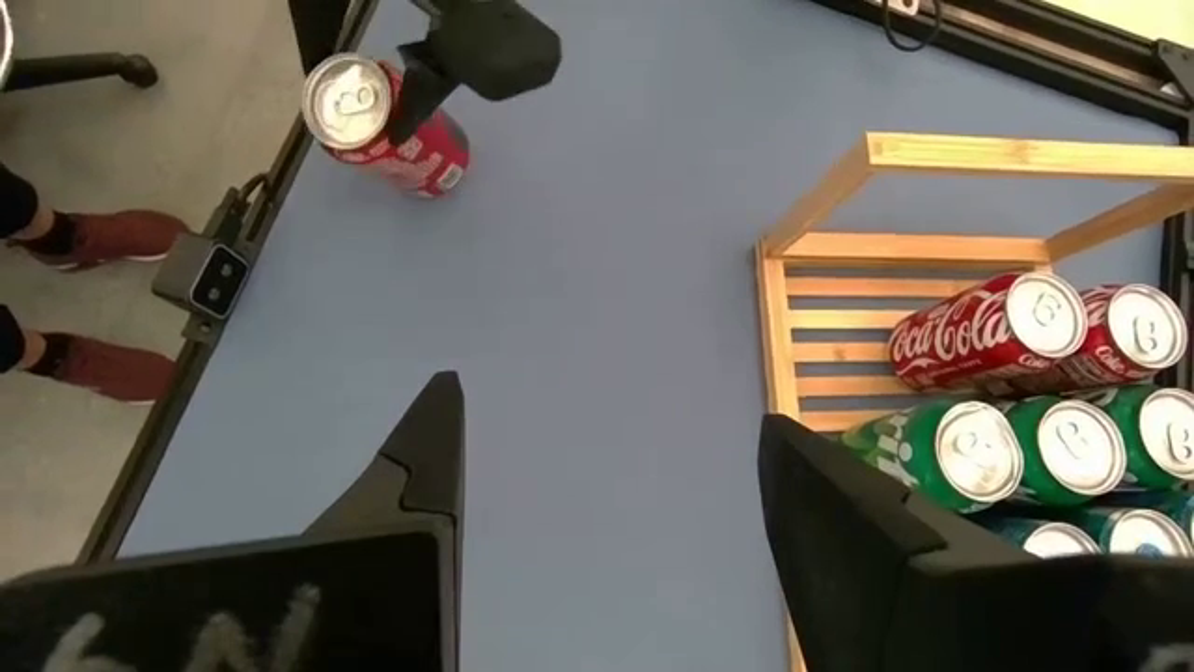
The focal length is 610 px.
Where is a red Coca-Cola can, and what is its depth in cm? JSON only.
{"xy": [355, 83], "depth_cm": 34.3}
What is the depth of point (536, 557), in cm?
41.3
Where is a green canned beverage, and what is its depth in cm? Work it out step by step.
Position in the image: (1150, 409)
Edges: (1136, 385), (1136, 488)
Apparent span = 488 - 385 = 103 px
Actual span: about 6.3 cm
Distance = focal length * actual span / apparent span = 610 * 6.3 / 103 = 37.3 cm
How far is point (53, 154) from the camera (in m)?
1.237
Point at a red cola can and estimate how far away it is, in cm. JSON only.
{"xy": [1133, 346], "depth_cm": 37.2}
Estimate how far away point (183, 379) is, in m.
0.407
